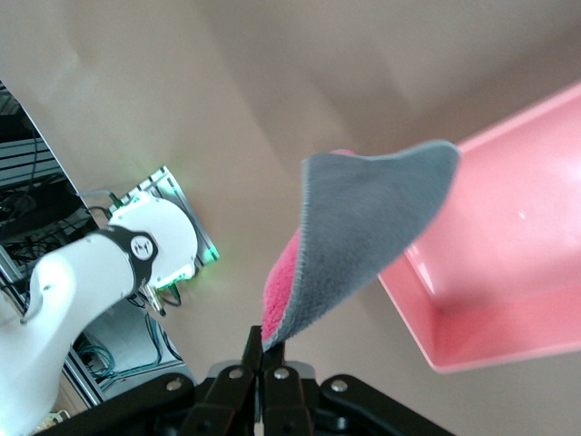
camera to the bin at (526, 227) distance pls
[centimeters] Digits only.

42.6

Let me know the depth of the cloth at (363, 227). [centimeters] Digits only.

17.9

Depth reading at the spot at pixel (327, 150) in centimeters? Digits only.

49.6

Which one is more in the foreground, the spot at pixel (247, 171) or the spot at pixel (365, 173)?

spot at pixel (365, 173)

